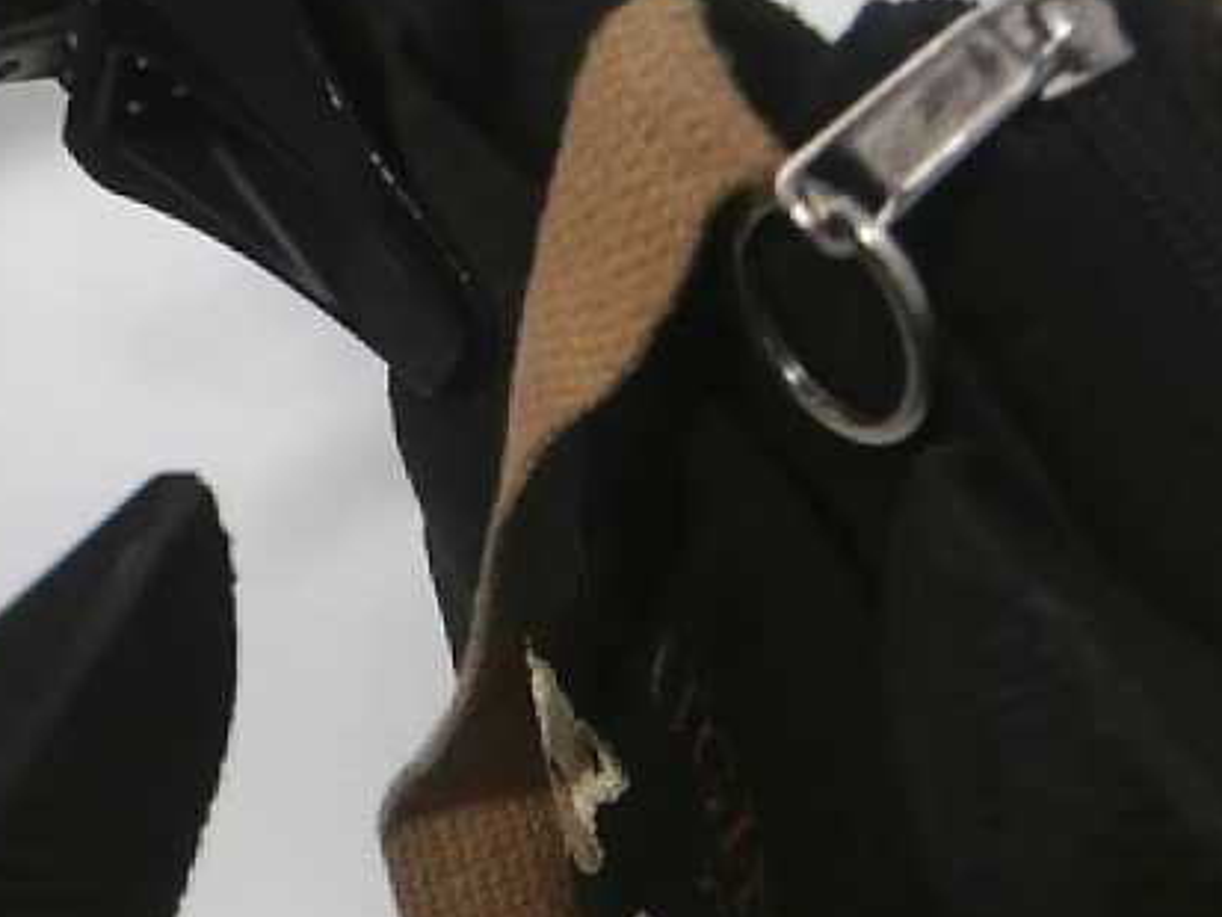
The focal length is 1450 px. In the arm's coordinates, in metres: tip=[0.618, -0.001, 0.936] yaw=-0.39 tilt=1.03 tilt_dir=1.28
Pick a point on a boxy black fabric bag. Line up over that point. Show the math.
Boxy black fabric bag: pixel (753, 811)
Where the gripper would land: (647, 804)
Error right in the picture ≈ 0.013 m
Error up in the picture ≈ -0.005 m
Picture right, in the arm's axes = (cos(yaw), sin(yaw)) = (cos(-0.39), sin(-0.39)) = (0.925, -0.380)
Picture up, in the arm's axes = (-sin(yaw), cos(yaw)) = (0.380, 0.925)
Move = error right * picture right + error up * picture up = 0.013 * (0.925, -0.380) + (-0.005) * (0.380, 0.925) = (0.010, -0.010) m
New position = tip + move = (0.618, -0.001) + (0.010, -0.010) = (0.628, -0.011) m
Length of the move = sqrt(0.010^2 + (-0.010)^2) = 0.014 m
Already lined up (within 0.02 m)? 0.014 < 0.02, so yes
